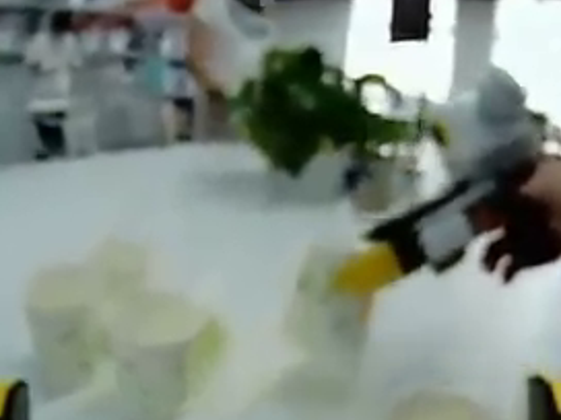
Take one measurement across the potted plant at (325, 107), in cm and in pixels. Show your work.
Real span ≈ 26.2 cm
Opposite edges: (264, 158), (364, 76)
Span in pixels = √((364 - 264)² + (158 - 76)²) = 129 px
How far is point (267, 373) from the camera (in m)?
0.361
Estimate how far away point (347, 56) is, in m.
5.953
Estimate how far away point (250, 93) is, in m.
0.880
